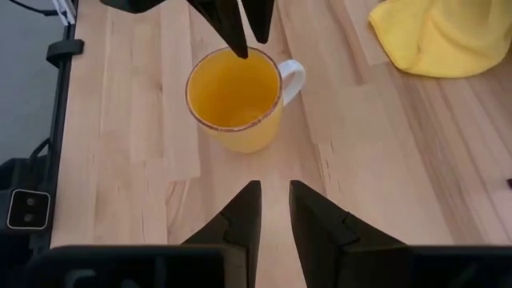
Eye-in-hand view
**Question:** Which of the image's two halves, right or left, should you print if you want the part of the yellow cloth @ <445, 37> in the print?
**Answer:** right

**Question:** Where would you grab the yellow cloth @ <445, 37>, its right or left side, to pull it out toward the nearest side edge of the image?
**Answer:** right

